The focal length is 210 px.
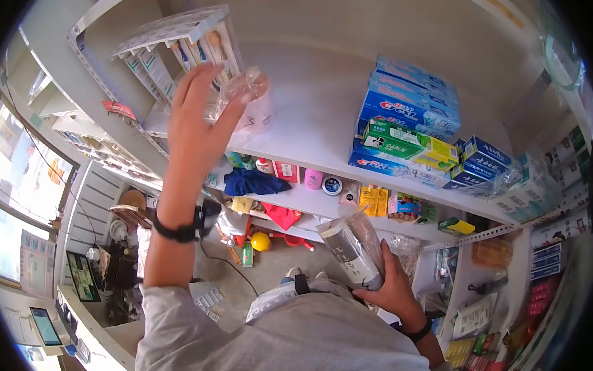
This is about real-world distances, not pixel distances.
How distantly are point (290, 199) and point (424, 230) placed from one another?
2.371 ft

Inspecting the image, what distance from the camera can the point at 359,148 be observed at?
1.147 feet

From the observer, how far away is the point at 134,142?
118.2 cm

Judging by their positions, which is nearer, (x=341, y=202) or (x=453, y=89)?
(x=453, y=89)

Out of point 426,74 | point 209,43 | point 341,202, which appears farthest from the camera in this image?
point 341,202

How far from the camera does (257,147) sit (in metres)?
0.422

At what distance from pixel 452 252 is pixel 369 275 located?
98.7cm

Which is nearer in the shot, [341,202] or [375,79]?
[375,79]

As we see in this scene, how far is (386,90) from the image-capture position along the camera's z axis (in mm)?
309

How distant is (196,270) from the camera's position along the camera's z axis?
1.704m

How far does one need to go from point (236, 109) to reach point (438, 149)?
1.084 ft

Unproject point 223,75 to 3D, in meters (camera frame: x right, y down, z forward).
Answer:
(-0.151, -0.230, 0.368)

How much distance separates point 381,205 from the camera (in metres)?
0.735

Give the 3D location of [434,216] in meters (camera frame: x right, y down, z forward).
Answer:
(0.560, 0.124, 0.691)

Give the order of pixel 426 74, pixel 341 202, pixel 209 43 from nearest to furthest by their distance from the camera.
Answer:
pixel 209 43 < pixel 426 74 < pixel 341 202

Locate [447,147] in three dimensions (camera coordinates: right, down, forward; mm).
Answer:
(277, -70, 300)

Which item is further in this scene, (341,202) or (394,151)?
(341,202)

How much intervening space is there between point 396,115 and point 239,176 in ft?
1.942

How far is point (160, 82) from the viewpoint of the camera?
35.7cm

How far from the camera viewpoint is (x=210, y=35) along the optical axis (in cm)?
28.1

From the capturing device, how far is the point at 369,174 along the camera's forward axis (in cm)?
40.4

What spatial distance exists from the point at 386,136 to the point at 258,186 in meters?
0.520

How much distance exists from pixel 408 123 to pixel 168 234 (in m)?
0.456
